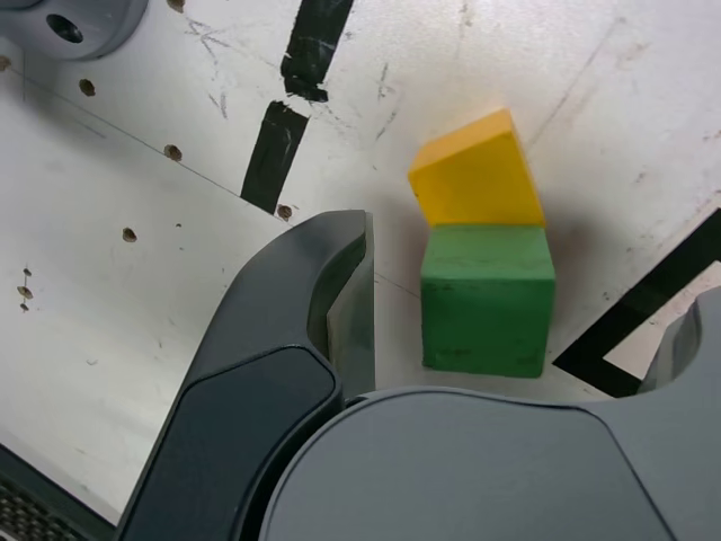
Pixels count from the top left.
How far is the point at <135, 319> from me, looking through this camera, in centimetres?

It's about 29.9 centimetres away.

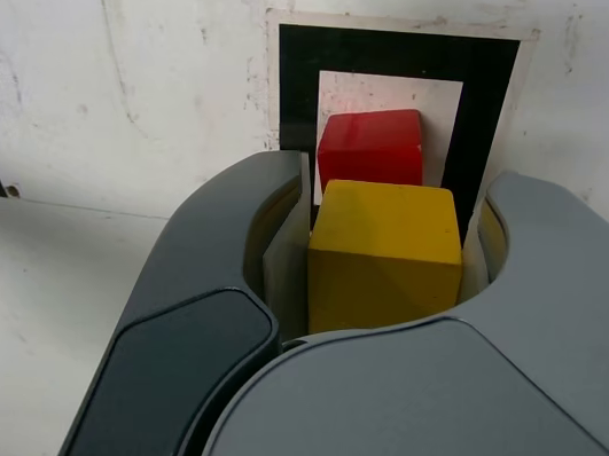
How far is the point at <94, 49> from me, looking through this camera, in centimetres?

It's about 20.3 centimetres away.

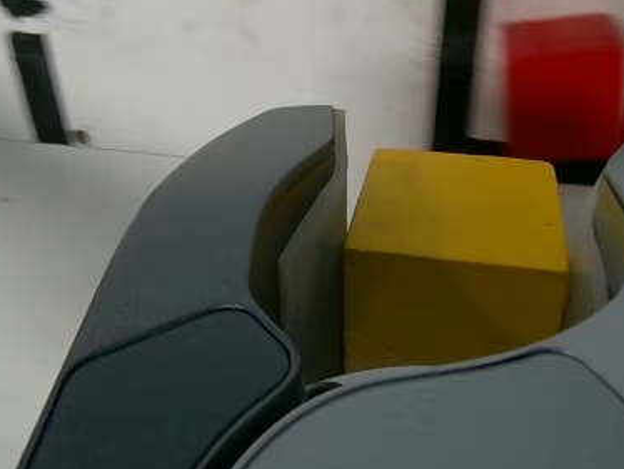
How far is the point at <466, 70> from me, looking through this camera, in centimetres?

It's about 25.5 centimetres away.

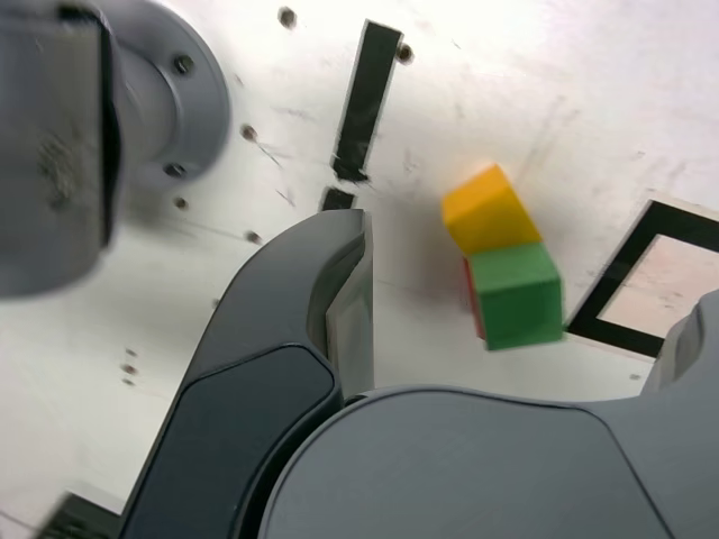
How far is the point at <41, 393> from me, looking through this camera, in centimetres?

It's about 40.3 centimetres away.

